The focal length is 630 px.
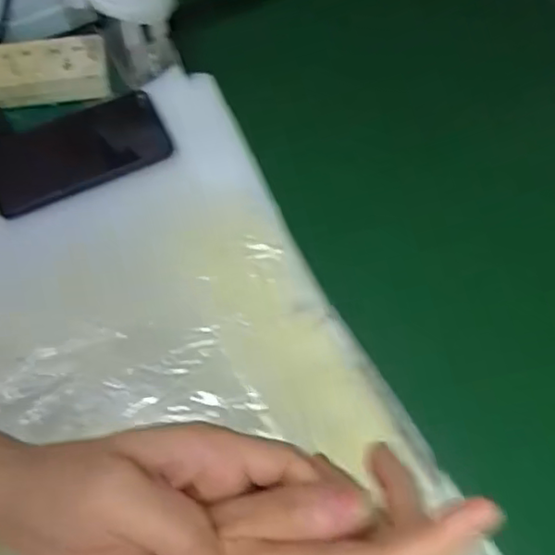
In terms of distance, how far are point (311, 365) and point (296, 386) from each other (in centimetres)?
1.8

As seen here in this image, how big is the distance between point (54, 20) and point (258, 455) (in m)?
0.53

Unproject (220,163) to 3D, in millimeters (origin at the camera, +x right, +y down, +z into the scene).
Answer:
(-48, -96, 525)

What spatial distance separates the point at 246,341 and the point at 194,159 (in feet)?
0.56

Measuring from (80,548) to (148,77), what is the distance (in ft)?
1.46

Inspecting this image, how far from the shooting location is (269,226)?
0.50 meters

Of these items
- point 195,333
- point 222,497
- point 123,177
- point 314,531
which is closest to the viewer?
point 314,531

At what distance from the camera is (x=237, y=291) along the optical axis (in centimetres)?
48.7

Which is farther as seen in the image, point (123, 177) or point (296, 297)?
point (123, 177)

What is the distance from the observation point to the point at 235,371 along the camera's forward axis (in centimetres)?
45.9

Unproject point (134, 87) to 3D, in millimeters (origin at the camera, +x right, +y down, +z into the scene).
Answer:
(-132, -175, 570)

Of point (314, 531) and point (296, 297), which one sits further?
point (296, 297)

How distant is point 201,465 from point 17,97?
444 mm

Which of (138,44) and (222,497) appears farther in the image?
(138,44)

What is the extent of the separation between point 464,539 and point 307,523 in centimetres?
5.7

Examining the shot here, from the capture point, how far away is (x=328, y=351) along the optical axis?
462 millimetres

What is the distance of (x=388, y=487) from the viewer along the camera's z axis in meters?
0.27

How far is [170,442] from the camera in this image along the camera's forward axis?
9.92 inches

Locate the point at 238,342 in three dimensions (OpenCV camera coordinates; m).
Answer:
(-0.030, 0.049, 0.465)

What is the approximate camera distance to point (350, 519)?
0.783ft

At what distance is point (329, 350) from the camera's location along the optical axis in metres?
0.46

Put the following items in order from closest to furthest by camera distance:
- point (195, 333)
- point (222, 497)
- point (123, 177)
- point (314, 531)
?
point (314, 531), point (222, 497), point (195, 333), point (123, 177)

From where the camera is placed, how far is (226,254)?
1.647ft
